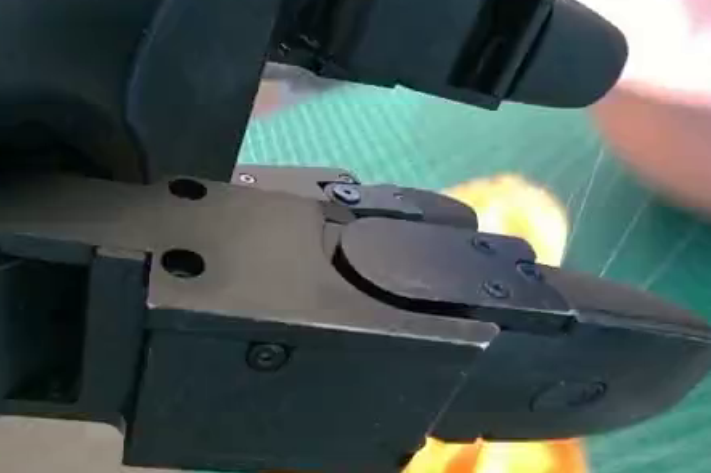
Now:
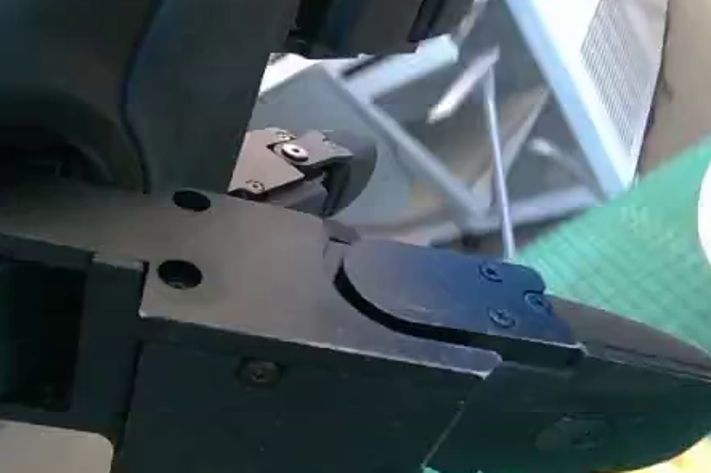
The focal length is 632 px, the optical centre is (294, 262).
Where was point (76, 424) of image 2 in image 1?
on the gripper
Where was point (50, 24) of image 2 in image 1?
on the gripper
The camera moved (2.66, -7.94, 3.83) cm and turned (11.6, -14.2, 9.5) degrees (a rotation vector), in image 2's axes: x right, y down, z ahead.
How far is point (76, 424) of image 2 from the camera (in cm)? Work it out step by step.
Match in image 1: it moves with the camera, so can't triangulate
Estimated depth ~ 6.7 cm
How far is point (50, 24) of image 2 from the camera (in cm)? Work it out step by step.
Match in image 1: it moves with the camera, so can't triangulate
Estimated depth ~ 5.6 cm
